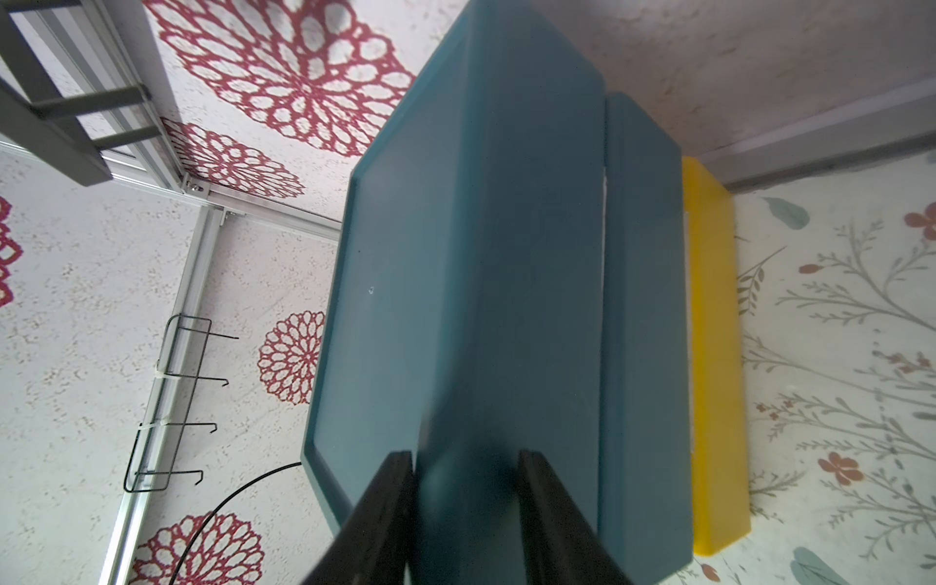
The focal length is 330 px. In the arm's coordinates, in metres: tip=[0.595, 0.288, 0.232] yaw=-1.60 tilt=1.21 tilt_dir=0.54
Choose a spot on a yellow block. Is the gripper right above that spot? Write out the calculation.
Yellow block: at (719, 429)
Going straight down, the gripper lands at: (466, 473)
Offset right in the picture ≈ 0.010 m
Offset up in the picture ≈ 0.017 m
Picture right, in the arm's axes = (cos(yaw), sin(yaw)) = (cos(-1.60), sin(-1.60)) = (-0.029, -1.000)
Picture up, in the arm's axes = (-sin(yaw), cos(yaw)) = (1.000, -0.029)
Move = offset right × picture right + offset up × picture up = 0.010 × (-0.029, -1.000) + 0.017 × (1.000, -0.029) = (0.017, -0.010) m
Goal = tip + move = (0.595, 0.288) + (0.017, -0.010) = (0.612, 0.278) m
Distance to move = √(0.017² + (-0.010)²) = 0.01972 m
Lined up (within 0.02 m)? 0.01972 < 0.02, so yes
